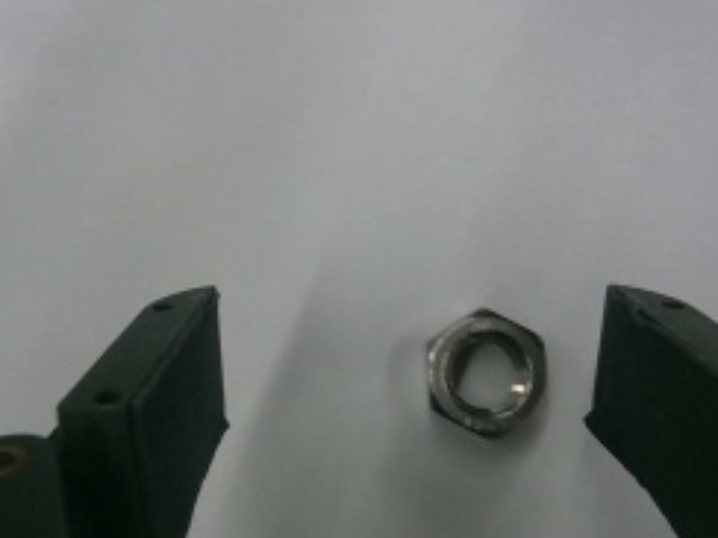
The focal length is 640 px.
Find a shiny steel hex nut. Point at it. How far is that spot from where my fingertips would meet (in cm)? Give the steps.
Where the fingertips would meet: pixel (413, 328), depth ≈ 11.4 cm
Shiny steel hex nut: pixel (481, 327), depth ≈ 12.0 cm
Ahead = object depth - fingertip depth = 12.0 - 11.4 = 0.6 cm
Right of the fingertips ≈ 1.3 cm
Down from the fingertips ≈ 0.0 cm
Distance = √(ahead² + right² + down²) = √(0.6² + 1.3² + 0.0²) = 1.4 cm
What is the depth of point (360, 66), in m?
0.136
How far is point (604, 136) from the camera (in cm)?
13.0
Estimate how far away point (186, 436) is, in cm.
7.8
